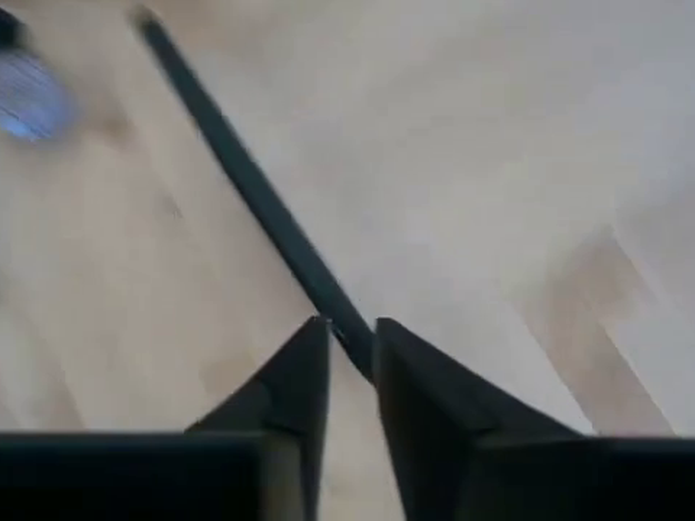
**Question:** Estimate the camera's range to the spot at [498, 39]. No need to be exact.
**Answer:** 40 cm

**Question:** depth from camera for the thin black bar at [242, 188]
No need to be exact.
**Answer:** 37 cm

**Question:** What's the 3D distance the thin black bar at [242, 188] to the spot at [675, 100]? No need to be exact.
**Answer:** 35 cm

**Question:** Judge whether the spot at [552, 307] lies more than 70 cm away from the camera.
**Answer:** no

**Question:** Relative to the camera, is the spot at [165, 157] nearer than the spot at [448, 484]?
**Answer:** no

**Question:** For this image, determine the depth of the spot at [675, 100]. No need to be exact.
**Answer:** 39 cm

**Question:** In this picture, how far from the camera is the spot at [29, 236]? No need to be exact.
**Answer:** 36 cm

